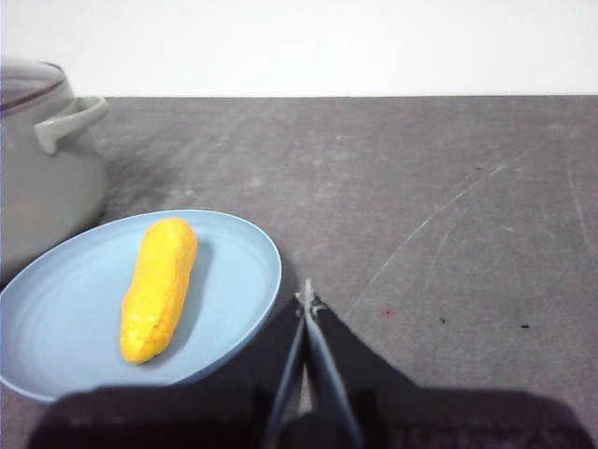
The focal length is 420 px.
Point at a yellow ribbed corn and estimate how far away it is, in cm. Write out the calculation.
Location: (154, 298)
Opposite edges: (132, 282), (184, 299)
Apparent span = √((184 - 132)² + (299 - 282)²) = 55 px
Real span ≈ 3.6 cm
Depth = focal length · real span / apparent span = 420 · 3.6 / 55 = 27.5 cm
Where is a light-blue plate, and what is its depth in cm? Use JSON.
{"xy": [61, 306], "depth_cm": 31.3}
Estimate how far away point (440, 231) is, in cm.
37.9
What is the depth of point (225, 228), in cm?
37.5
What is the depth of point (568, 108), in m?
0.628
